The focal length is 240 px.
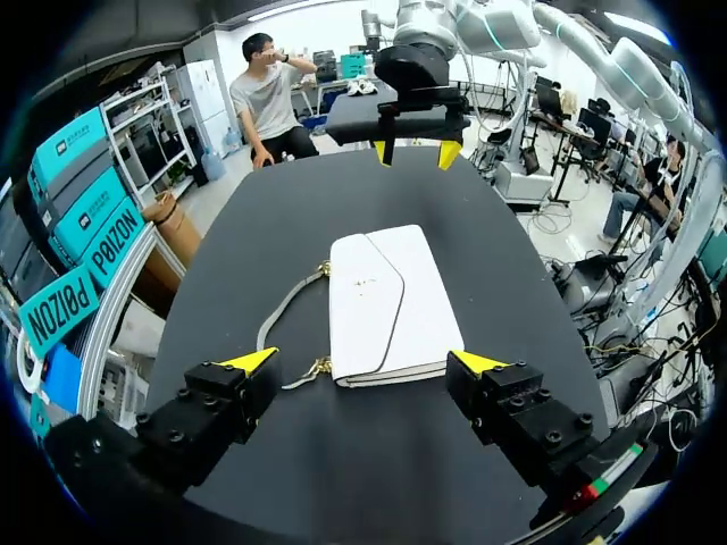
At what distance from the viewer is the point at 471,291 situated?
12.64 inches

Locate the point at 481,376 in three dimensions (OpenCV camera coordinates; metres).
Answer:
(0.044, 0.040, 0.077)

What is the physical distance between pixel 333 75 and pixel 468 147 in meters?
3.092

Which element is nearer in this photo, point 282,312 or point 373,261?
point 373,261

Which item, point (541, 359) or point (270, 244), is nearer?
point (541, 359)

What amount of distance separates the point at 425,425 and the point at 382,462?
2.48 inches

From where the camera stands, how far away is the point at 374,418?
9.02 inches

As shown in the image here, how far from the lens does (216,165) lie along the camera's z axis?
2.801m

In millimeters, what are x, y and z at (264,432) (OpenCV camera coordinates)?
(-118, 193, 223)

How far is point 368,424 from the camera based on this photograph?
225mm

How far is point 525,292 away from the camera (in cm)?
30.4

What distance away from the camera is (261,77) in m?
0.982

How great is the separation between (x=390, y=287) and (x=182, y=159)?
3962 millimetres

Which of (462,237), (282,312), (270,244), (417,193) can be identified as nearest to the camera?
(282,312)

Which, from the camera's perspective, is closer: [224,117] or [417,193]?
[417,193]

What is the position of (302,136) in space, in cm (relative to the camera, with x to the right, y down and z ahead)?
(-38.3, -85.1, 132.7)

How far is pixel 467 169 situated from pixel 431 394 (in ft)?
1.831

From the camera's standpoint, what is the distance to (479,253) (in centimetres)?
36.5

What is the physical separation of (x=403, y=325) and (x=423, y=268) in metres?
0.082

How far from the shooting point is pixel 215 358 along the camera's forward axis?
0.291 metres

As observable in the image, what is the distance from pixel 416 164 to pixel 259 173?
1.624ft

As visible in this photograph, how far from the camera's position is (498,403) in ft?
0.198

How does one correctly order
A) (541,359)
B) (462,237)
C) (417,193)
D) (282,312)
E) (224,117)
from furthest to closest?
(224,117) > (417,193) > (462,237) > (282,312) > (541,359)
